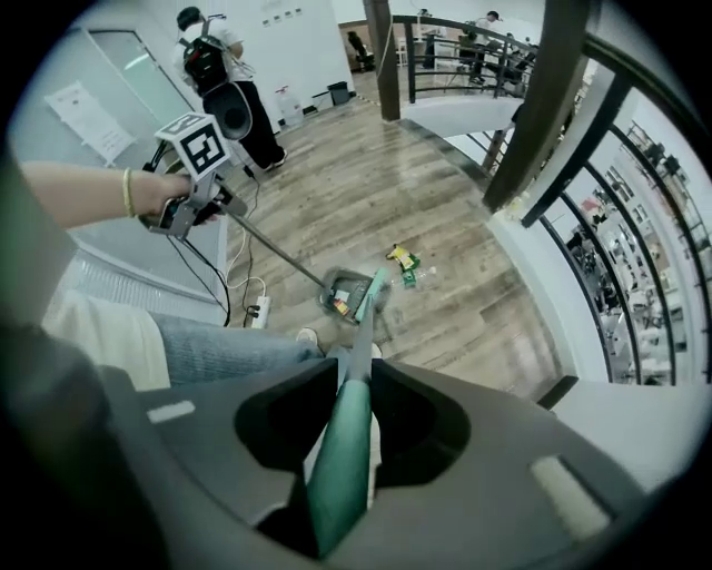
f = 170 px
depth reading for the surface at (377, 158)	117 cm.
camera-to-surface at (476, 292) distance	74 cm.
the surface at (223, 233) vs the surface at (451, 246) farther	The surface at (223, 233).
camera range to the surface at (363, 195)	107 cm.
measured depth of the surface at (488, 284)	73 cm.
the surface at (418, 164) distance to camera	107 cm.
